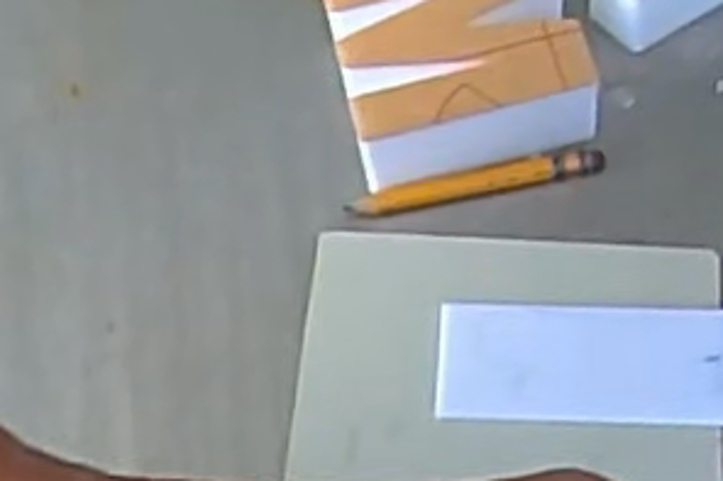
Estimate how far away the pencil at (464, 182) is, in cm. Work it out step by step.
Opposite edges: (352, 211), (605, 157)
Physical size parallel to the image plane: about 9.1 cm
Apparent size = sqrt((605 - 352)^2 + (211 - 157)^2) = 259 px
Focal length: about 1500 px
Distance = focal length * physical size / apparent size = 1500 * 9.1 / 259 = 52.7 cm
